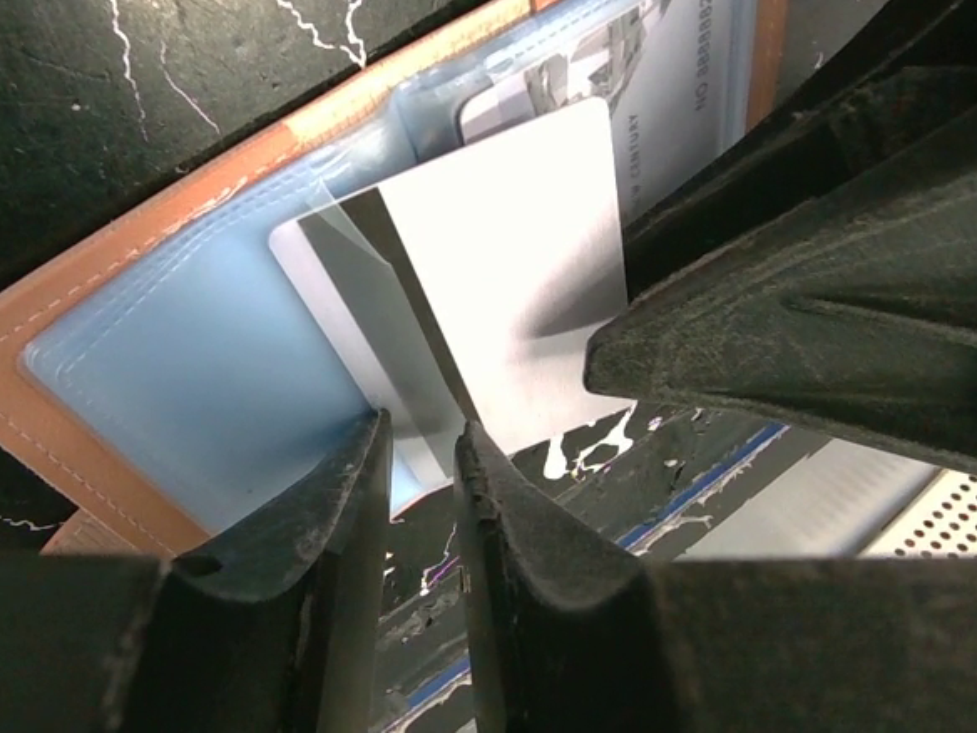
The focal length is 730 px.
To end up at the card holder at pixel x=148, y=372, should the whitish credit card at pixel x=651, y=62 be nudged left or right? left
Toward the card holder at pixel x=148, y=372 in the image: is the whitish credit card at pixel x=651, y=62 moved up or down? down
